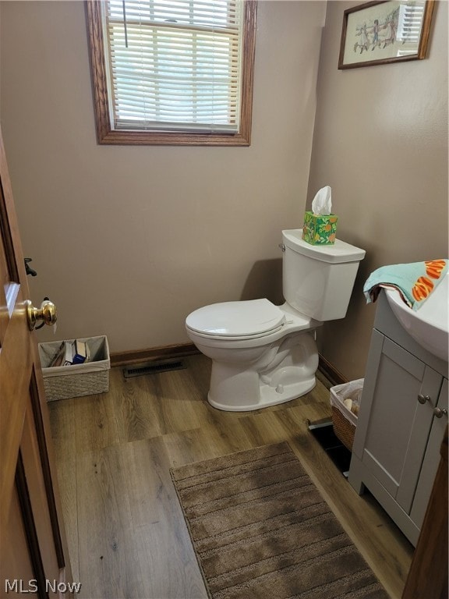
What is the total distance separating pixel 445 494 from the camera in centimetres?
66

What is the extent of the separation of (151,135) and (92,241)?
625 mm

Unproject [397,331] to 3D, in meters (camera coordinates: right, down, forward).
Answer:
(0.57, 0.11, 1.41)

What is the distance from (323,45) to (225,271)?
1303 millimetres

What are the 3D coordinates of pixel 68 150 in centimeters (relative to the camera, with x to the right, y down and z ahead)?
(-75, -72, 204)

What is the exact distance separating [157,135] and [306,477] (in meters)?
1.76

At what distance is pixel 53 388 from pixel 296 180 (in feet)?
5.80

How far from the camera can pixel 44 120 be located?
1.96 m

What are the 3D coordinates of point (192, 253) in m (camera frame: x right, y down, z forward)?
(-0.19, -0.26, 2.45)

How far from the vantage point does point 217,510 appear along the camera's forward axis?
1638 millimetres

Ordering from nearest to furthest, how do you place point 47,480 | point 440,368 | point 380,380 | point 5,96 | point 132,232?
point 47,480 → point 440,368 → point 380,380 → point 5,96 → point 132,232

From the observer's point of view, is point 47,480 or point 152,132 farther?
point 152,132

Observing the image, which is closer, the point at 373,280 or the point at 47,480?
the point at 47,480

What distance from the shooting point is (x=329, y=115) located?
222 cm

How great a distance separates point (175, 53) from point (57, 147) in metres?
0.73

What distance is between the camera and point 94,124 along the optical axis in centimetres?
204

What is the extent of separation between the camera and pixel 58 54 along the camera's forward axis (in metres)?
1.89

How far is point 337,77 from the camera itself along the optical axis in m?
2.12

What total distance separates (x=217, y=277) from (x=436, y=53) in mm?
1504

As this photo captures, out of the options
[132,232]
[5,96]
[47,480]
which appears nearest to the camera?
[47,480]

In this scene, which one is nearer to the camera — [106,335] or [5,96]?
[5,96]

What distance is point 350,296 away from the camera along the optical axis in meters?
2.11

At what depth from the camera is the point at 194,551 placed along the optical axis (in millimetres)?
1480
